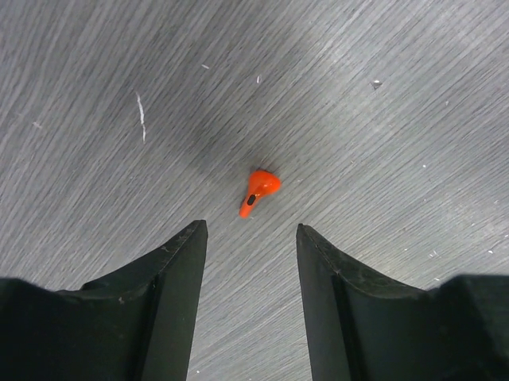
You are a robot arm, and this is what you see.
<question>how far in front of the tool tip is the orange earbud, along the approach
Round it.</question>
<answer>2 centimeters</answer>
